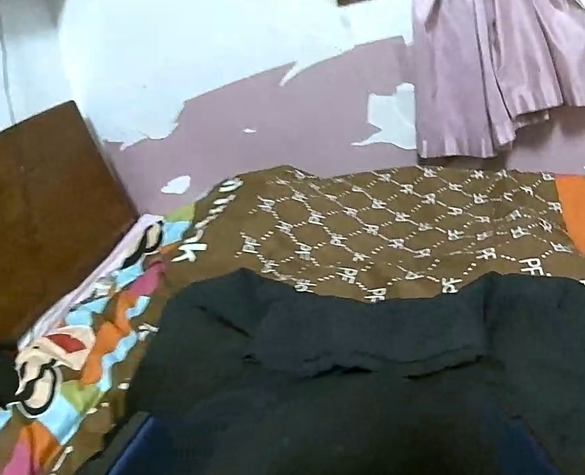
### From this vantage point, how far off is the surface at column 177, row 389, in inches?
I'd estimate 16.3 inches.

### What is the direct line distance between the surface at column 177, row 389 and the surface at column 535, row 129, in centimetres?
Best guess: 94.4 centimetres.

